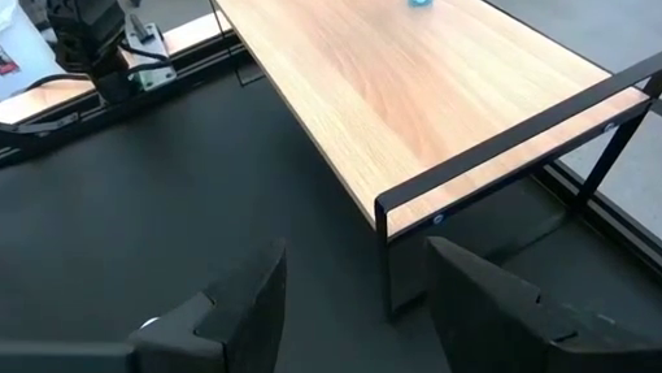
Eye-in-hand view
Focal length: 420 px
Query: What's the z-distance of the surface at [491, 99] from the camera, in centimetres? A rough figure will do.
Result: about 30 centimetres
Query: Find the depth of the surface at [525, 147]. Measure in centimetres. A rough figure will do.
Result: about 26 centimetres
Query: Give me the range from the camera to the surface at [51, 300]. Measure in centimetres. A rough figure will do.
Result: about 42 centimetres
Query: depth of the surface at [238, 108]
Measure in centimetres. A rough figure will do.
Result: about 56 centimetres
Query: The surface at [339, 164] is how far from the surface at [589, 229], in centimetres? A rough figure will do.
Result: about 25 centimetres
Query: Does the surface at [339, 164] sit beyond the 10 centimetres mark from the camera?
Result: yep
